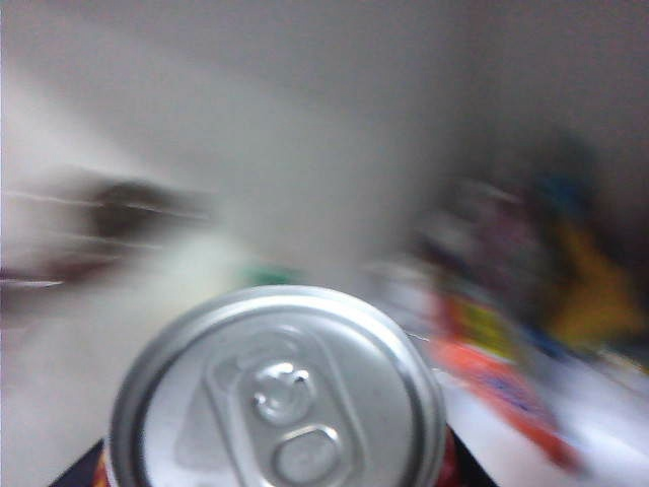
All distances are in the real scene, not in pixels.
direct distance the spot at 213,267–the spot at 616,467: 332 millimeters
camera depth of the spot at 616,467: 346 millimeters
the spot at 378,112 depth estimate: 408 millimeters
direct distance the spot at 421,158–the spot at 378,112: 110 millimeters
camera depth of the spot at 213,267: 258 millimeters
camera depth of the spot at 31,292: 179 millimeters
measured distance the spot at 381,258 to the spot at 519,345: 143 millimeters
